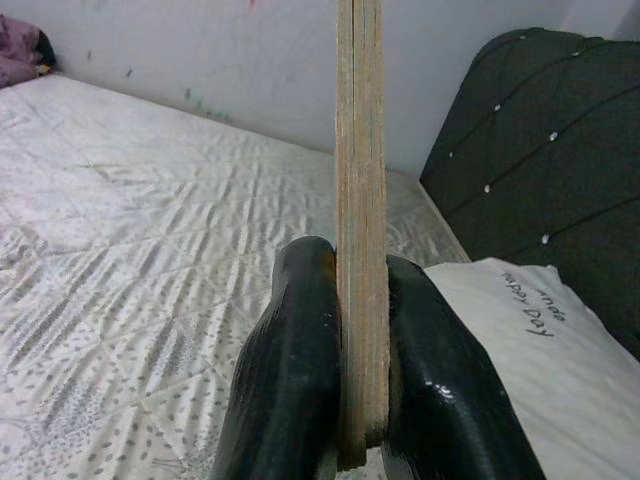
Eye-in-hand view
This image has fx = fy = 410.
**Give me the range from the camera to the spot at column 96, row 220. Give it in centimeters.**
About 72.0 centimeters

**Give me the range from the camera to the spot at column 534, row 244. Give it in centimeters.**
About 83.9 centimeters

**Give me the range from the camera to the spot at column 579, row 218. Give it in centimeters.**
About 74.8 centimeters

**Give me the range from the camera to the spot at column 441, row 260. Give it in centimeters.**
About 99.8 centimeters

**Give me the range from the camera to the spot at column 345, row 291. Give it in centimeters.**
About 6.9 centimeters

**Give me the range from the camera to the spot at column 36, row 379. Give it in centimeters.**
About 45.1 centimeters

